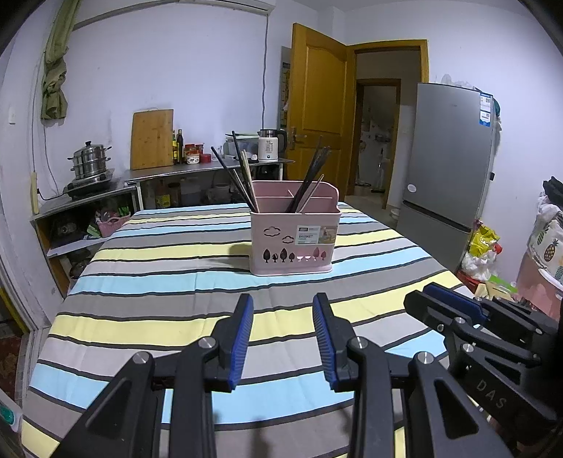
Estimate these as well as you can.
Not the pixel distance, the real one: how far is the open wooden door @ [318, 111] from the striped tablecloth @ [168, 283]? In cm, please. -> Roughly 186.0 cm.
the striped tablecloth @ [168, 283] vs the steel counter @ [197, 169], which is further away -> The steel counter sits farther back.
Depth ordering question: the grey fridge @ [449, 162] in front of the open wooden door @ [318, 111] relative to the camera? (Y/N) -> Y
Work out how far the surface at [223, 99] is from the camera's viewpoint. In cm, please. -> Maybe 157.4 cm.
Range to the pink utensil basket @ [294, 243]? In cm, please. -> Around 35.9 cm.
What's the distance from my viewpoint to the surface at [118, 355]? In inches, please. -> That's 7.4 in.
